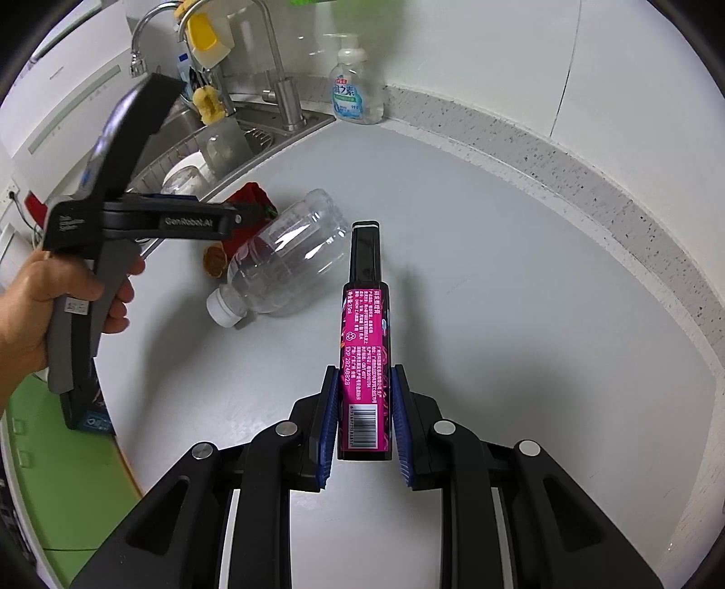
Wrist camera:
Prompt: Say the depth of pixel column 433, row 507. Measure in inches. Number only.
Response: 5.7

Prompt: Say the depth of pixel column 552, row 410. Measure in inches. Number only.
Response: 6.5

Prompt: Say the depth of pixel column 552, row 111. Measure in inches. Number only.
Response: 7.8

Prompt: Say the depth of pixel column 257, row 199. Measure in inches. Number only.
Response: 8.5

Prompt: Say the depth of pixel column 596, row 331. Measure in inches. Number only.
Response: 7.3

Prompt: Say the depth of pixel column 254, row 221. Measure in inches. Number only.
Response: 7.6

